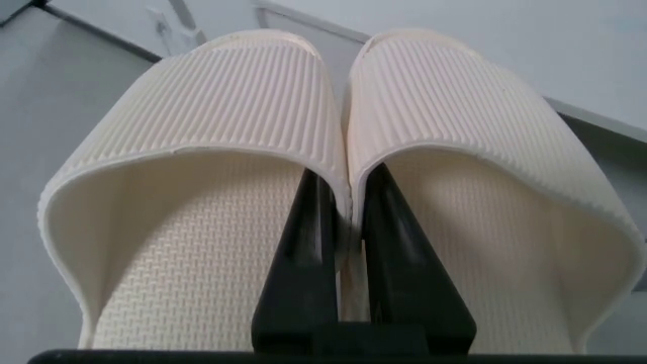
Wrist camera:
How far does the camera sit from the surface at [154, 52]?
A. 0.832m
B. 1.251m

B

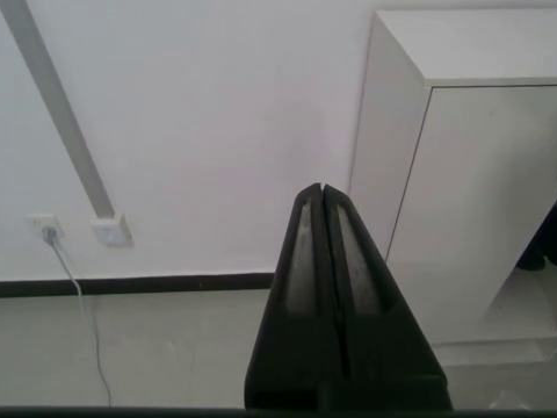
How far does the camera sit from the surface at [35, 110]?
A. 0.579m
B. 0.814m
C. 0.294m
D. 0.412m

B

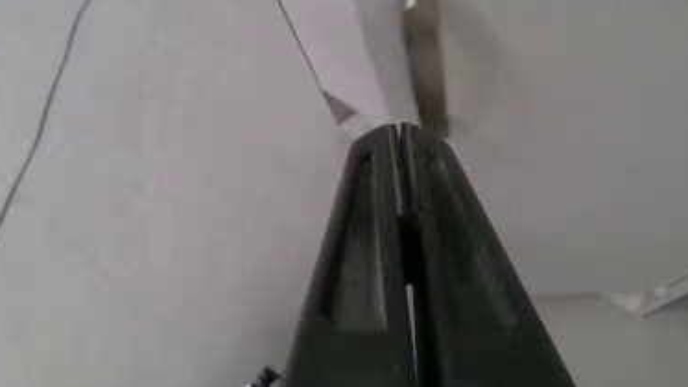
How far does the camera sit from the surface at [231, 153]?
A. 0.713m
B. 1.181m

B

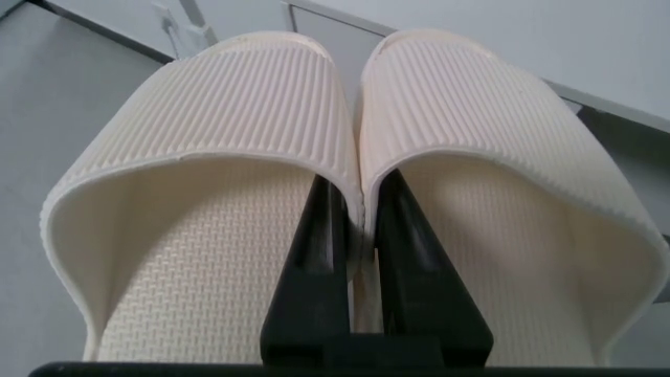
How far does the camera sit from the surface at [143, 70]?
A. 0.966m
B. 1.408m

B

